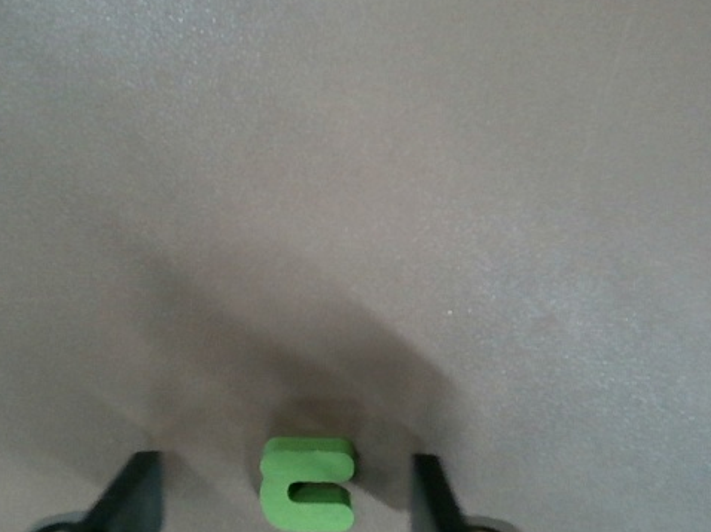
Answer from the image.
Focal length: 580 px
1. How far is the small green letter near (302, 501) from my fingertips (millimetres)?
16 millimetres.
